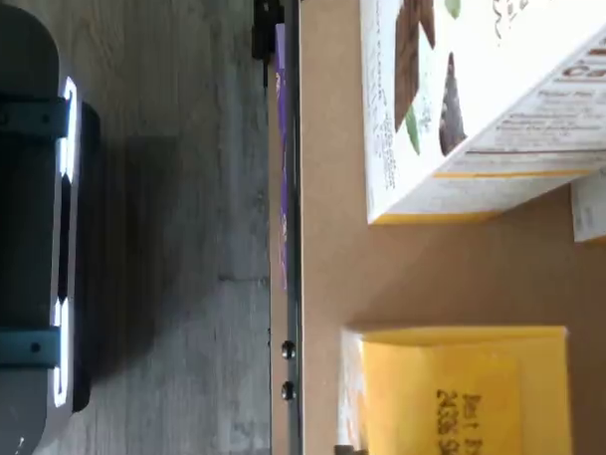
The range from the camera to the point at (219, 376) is 95cm.
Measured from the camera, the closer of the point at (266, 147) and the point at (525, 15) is the point at (525, 15).
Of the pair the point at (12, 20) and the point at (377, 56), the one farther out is the point at (12, 20).
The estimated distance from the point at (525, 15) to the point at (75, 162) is 67cm.
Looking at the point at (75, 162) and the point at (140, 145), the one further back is the point at (140, 145).
